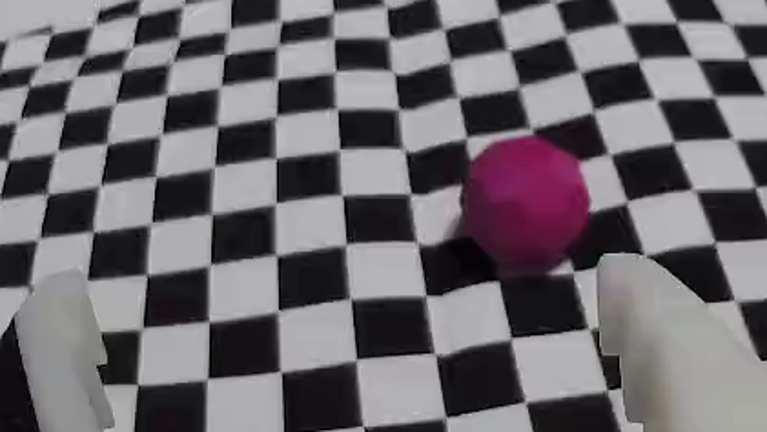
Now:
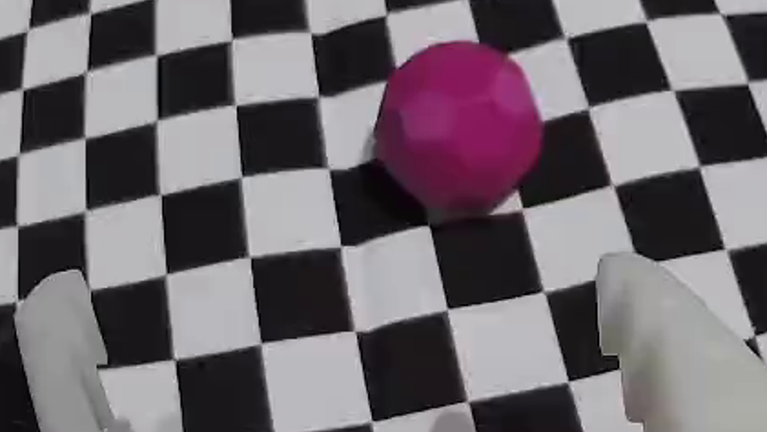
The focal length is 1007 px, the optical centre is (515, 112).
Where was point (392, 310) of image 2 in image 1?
[466, 340]
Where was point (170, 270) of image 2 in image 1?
[281, 308]
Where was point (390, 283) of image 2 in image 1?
[465, 320]
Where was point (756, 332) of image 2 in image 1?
[762, 358]
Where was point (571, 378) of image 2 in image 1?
[609, 388]
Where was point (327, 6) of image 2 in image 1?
[418, 132]
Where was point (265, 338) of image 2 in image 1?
[360, 356]
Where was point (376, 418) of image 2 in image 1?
[449, 415]
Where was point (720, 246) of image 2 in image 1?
[730, 298]
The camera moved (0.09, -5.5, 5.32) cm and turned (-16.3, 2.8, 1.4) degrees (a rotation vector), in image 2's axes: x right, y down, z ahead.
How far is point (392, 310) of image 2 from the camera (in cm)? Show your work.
Match in image 1: (466, 340)
Lens distortion: small
With the camera's turn undone = (466, 340) rotated by (16.3, -2.8, -1.4) degrees = (420, 52)
Disparity in y = 52 - 310 = -258 px
Pixels from centre = 52 - 112 = -60 px
Depth = (focal length * move down - pixels from centre * move ahead) / disparity = (1007 * (-5.5) - (-60) * 5.32) / (-258) = (-5538.5 - (-319.2)) / (-258) = -5219.3 / (-258) = 20.2 cm
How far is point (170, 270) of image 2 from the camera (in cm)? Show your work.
Match in image 1: (281, 308)
Lens distortion: too large to triangulate
Depth by eye ≈ 20.7 cm
